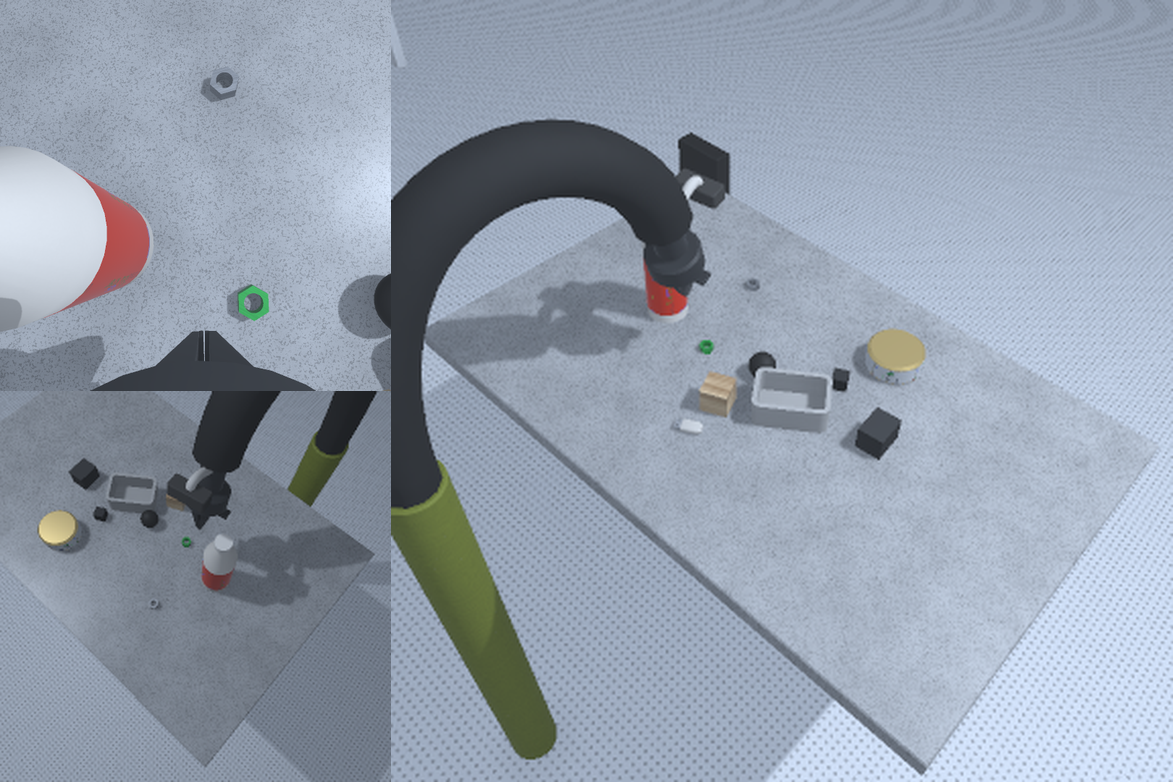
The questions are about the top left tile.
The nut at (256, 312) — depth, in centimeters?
Approximately 21.6 cm.
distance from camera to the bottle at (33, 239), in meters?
0.094 m, roughly.
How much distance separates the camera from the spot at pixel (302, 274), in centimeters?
Looks like 22.8 cm.
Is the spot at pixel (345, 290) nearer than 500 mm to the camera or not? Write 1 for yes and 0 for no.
1
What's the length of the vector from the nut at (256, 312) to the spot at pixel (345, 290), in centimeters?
Approximately 6.4 cm.
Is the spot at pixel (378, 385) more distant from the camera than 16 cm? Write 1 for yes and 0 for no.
1
